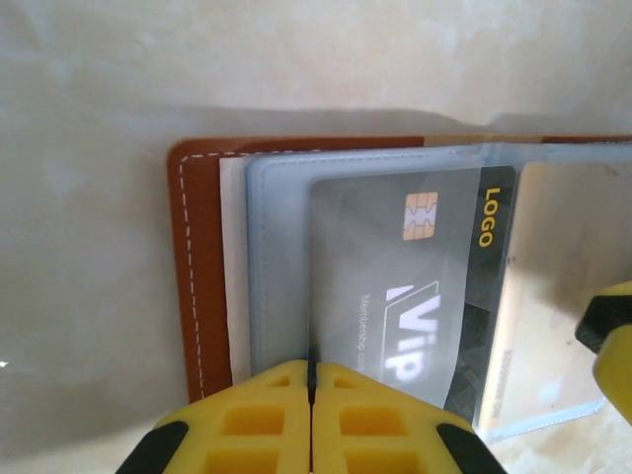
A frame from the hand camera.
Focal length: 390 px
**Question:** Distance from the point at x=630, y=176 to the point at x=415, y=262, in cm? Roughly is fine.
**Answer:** 8 cm

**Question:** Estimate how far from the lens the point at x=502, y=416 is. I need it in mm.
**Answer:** 123 mm

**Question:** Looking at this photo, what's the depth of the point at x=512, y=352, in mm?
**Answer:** 115 mm

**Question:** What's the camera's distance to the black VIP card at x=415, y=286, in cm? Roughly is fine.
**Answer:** 10 cm

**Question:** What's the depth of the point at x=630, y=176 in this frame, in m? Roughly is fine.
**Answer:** 0.12 m

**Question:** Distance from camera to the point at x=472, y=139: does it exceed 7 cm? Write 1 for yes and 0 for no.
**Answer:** 1

